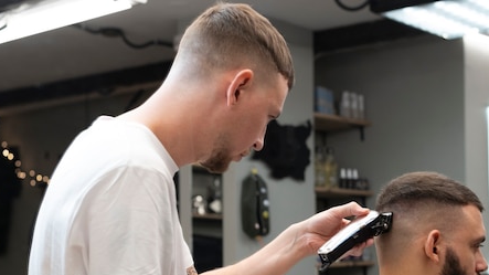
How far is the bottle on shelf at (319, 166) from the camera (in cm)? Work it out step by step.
Opposite edges: (319, 146), (319, 186)
True span ≈ 29.6 cm
Apparent span = 186 − 146 = 40 px
Focal length ≈ 850 px
Depth = focal length × true span / apparent span = 850 × 29.6 / 40 = 629.0 cm
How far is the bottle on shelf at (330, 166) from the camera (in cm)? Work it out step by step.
Opposite edges: (329, 149), (334, 187)
True span ≈ 28.1 cm
Apparent span = √((334 − 329)² + (187 − 149)²) = 38 px
Depth = focal length × true span / apparent span = 850 × 28.1 / 38 = 628.6 cm
